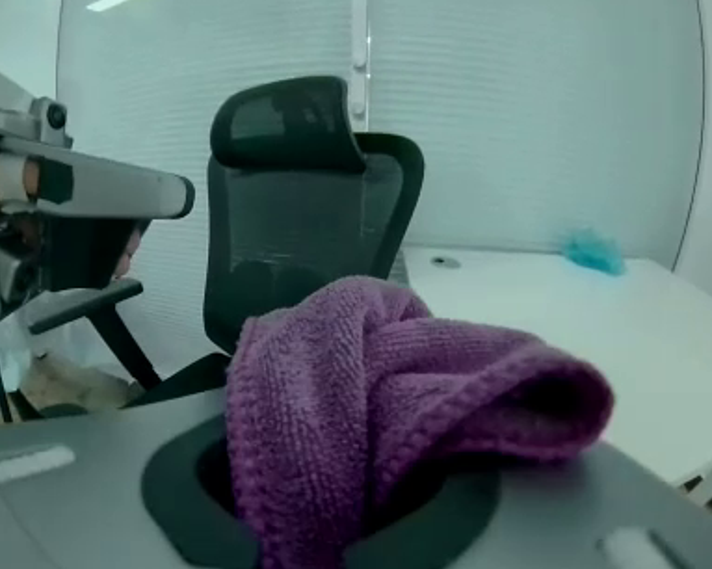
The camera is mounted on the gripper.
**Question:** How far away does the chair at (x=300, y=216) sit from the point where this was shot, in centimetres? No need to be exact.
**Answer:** ~56 cm.

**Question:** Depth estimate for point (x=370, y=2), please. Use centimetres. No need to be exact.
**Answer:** ~44 cm.

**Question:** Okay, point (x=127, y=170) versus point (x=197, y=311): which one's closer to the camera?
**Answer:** Point (x=127, y=170).

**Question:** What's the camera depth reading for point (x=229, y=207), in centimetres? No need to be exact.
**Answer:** ~61 cm.

